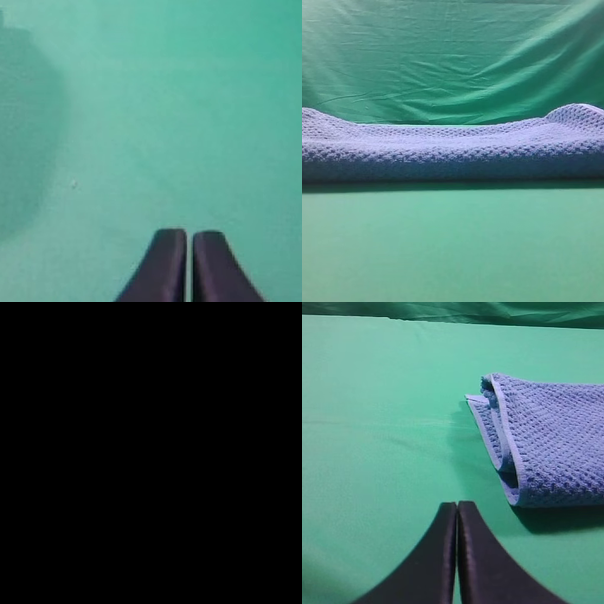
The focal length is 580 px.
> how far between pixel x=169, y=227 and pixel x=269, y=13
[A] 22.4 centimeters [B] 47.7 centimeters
[A] 22.4 centimeters
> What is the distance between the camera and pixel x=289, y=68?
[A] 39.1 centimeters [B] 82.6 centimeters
[A] 39.1 centimeters
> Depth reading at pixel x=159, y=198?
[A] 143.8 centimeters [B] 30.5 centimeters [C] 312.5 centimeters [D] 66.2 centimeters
[B] 30.5 centimeters
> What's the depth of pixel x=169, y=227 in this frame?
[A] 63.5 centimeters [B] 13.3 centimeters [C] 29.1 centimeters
[C] 29.1 centimeters
